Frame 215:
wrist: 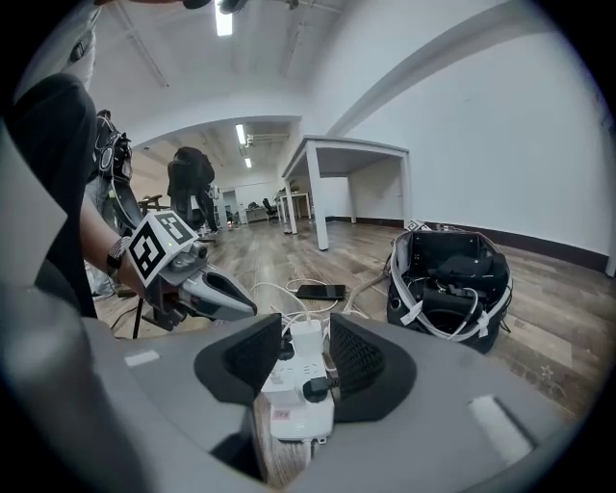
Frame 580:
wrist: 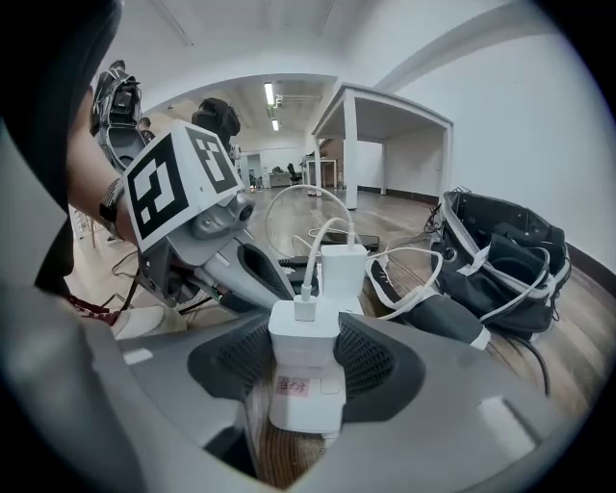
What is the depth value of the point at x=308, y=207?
1023 mm
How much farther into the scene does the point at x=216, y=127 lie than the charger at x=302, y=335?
994 mm
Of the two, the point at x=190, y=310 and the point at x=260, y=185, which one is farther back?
The point at x=260, y=185
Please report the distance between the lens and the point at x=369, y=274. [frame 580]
201 mm
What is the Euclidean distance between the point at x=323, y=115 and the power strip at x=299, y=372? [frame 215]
2857 mm
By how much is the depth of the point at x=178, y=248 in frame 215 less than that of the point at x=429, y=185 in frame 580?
952 mm
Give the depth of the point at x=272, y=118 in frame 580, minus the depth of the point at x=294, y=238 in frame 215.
2741 mm
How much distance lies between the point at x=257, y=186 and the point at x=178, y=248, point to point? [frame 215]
5923 mm
